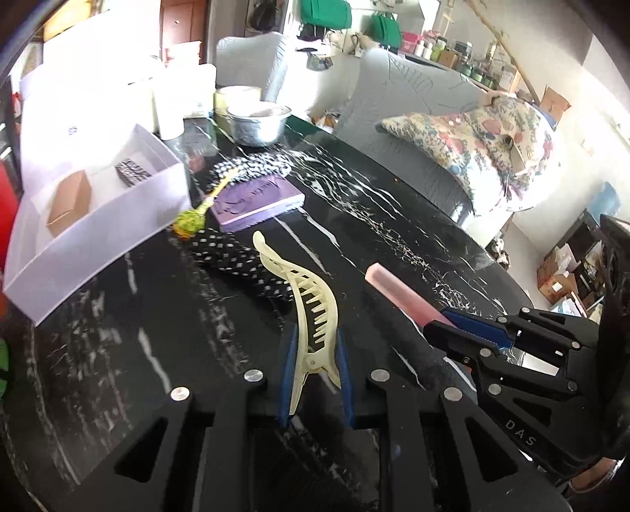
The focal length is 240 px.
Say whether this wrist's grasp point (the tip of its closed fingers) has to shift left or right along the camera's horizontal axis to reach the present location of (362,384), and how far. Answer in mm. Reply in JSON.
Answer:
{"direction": "right", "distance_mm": 17}

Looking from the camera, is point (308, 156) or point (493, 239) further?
point (493, 239)

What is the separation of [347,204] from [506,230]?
191.2cm

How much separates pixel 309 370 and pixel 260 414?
5.5cm

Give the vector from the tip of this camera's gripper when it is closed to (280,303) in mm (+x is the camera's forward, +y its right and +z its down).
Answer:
(49, -25, -7)

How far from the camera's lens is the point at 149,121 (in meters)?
0.306

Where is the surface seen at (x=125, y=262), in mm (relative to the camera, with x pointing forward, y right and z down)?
(174, -175, -4)

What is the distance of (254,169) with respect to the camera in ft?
0.779

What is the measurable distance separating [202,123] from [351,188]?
334mm

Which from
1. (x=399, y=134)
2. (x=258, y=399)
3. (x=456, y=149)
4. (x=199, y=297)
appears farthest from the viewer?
(x=399, y=134)

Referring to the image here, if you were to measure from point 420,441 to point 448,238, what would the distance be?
0.875ft

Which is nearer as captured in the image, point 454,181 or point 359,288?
point 359,288

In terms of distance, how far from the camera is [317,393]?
0.468 ft

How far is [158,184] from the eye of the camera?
0.561ft

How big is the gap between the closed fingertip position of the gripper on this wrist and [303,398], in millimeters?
51

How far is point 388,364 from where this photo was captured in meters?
0.161

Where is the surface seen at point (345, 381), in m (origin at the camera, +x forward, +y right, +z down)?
(0.080, 0.011, 0.042)

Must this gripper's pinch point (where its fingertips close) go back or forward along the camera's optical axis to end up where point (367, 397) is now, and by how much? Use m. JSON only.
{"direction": "back", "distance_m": 0.059}

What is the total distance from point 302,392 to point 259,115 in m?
0.393

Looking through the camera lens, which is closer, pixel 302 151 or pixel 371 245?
pixel 371 245

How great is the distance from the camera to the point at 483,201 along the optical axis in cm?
34.5

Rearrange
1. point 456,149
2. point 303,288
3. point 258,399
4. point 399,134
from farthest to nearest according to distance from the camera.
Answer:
point 399,134
point 456,149
point 303,288
point 258,399

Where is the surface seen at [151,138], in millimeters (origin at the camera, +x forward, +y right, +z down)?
(220, -202, -160)

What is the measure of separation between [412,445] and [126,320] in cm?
19.9

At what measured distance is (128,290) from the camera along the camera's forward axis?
0.160m

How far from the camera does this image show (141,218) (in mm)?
177

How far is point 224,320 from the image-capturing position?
16.3 centimetres
